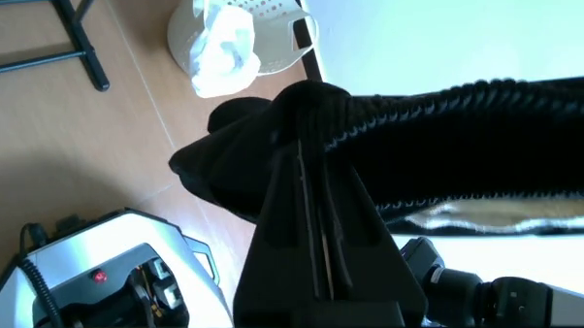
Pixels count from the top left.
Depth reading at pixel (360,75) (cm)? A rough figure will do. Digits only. 161
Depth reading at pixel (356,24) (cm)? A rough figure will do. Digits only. 152
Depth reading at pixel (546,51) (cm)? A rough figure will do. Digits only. 110
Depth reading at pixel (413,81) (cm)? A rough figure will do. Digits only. 142
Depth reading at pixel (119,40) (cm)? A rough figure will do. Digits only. 107
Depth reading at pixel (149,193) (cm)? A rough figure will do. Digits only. 112
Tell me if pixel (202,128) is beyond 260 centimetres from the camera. no
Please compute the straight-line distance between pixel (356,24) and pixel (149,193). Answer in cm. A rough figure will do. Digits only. 119
